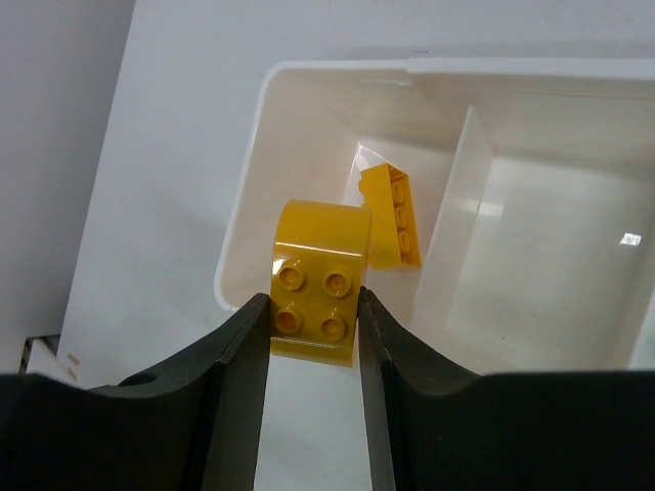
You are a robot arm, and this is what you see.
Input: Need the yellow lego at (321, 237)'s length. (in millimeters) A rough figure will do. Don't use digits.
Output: Fifty-six millimetres.
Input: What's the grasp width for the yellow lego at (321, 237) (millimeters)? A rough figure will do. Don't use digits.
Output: Twenty-nine millimetres.
